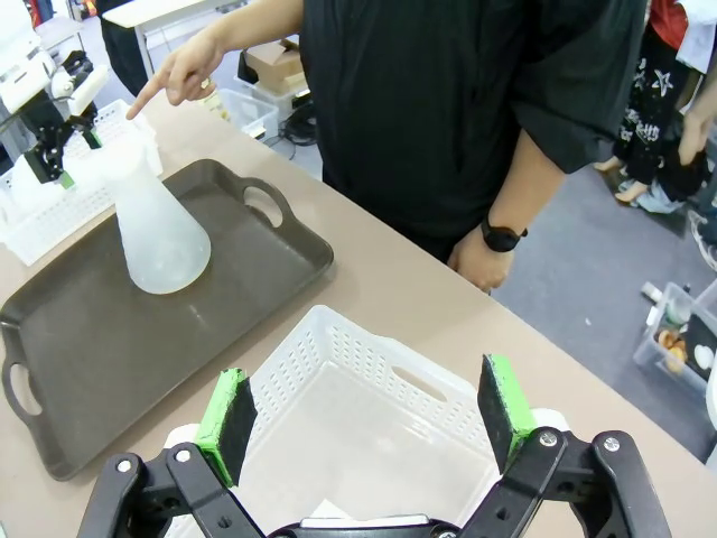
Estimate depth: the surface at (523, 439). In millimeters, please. 90 millimetres
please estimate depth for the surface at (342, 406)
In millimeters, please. 364 millimetres
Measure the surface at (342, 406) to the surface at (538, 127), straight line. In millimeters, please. 349 millimetres
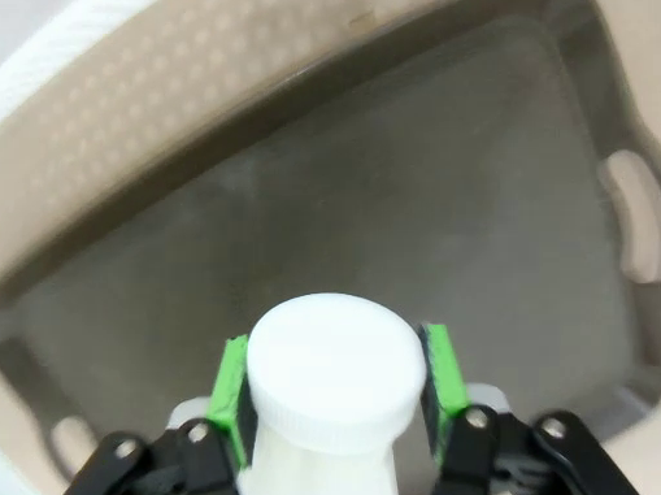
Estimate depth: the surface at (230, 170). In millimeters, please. 224 millimetres
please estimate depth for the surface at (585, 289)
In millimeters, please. 251 millimetres
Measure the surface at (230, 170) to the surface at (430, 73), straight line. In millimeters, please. 106 millimetres
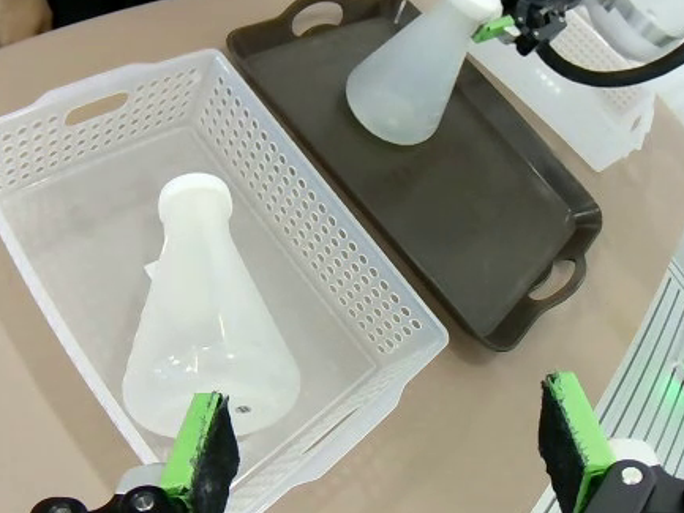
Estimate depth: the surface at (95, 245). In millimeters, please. 388 millimetres
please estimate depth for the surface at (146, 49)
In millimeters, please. 490 millimetres
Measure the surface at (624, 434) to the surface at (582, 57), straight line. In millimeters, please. 562 millimetres
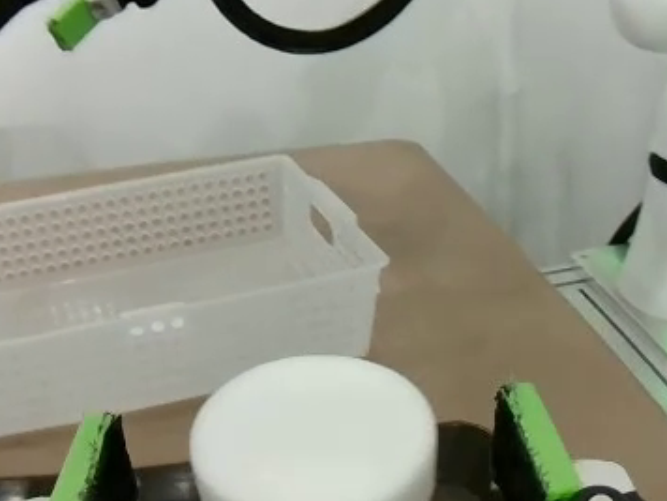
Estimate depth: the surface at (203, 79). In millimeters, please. 1270 millimetres
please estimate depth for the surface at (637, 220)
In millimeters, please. 757 millimetres
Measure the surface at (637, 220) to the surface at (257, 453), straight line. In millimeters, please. 745 millimetres
